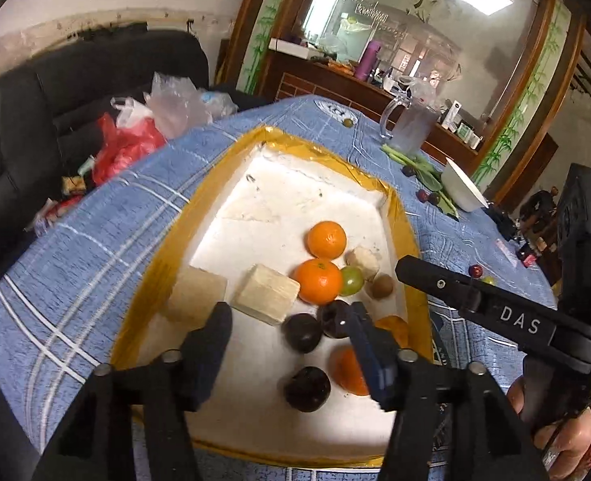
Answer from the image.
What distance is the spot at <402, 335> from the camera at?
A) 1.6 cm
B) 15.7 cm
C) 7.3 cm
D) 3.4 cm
B

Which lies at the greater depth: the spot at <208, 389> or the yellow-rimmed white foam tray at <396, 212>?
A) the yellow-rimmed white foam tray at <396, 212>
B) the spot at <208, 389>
A

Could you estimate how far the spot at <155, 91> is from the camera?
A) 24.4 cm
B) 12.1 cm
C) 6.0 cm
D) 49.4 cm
D

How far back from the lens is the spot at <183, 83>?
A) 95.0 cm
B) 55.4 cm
B

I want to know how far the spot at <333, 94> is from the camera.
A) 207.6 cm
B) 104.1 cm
B

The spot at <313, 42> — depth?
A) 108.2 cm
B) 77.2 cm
A

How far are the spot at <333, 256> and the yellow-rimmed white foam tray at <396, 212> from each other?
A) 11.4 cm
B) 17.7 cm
A

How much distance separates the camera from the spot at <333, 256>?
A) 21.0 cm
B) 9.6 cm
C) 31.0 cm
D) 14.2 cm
A

